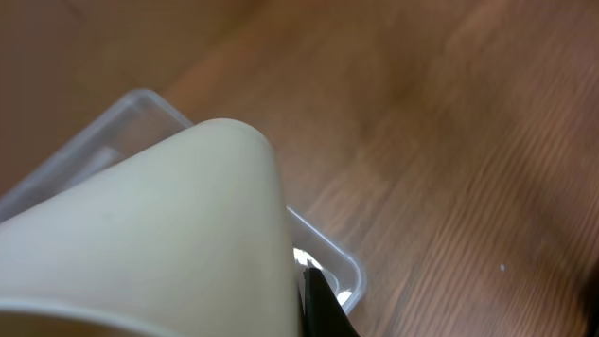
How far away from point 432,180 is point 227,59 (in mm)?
449

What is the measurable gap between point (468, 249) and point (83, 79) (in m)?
0.619

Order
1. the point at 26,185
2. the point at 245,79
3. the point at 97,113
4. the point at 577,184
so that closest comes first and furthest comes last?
the point at 26,185
the point at 577,184
the point at 97,113
the point at 245,79

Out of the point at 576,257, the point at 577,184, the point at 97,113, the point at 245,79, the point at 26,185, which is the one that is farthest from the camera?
the point at 245,79

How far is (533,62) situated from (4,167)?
0.880 metres

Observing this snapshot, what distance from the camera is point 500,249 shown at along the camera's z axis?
42.5cm

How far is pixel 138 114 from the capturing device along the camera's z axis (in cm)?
42.6

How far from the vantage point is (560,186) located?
1.486 feet

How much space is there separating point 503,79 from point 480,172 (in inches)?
7.76

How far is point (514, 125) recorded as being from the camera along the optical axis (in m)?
0.502

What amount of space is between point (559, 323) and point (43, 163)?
2.522ft

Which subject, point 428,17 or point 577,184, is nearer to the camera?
point 577,184

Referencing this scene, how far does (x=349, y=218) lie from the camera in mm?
464

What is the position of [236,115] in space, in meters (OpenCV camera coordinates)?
(-0.115, -0.097, 0.561)

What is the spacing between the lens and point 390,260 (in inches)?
17.04

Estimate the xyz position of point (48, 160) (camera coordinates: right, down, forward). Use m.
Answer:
(-0.399, -0.013, 0.485)

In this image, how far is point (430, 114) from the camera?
20.67 inches

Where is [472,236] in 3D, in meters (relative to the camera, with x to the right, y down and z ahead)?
(0.248, 0.097, 0.436)

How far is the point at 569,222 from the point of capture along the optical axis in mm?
431

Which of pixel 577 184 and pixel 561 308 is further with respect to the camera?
pixel 577 184

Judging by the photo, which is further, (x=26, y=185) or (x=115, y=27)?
(x=115, y=27)

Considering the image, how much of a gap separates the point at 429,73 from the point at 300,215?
0.352m

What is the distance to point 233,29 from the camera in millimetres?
627
